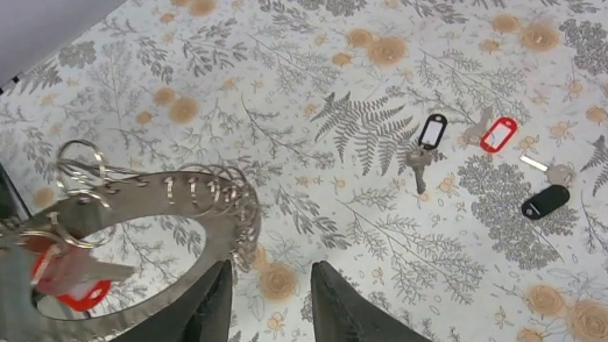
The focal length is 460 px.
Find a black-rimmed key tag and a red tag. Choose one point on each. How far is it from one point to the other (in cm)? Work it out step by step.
Black-rimmed key tag: pixel (556, 196), depth ≈ 44.4 cm
Red tag: pixel (504, 127), depth ≈ 48.6 cm
Offset in the image plane ≈ 8.1 cm
Depth offset = 48.6 - 44.4 = 4.2 cm
Total distance = sqrt(offset in the image plane^2 + depth offset^2) = sqrt(8.1^2 + 4.2^2) = 9.1 cm
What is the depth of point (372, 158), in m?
0.506
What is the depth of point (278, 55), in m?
0.591
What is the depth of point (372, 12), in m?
0.587
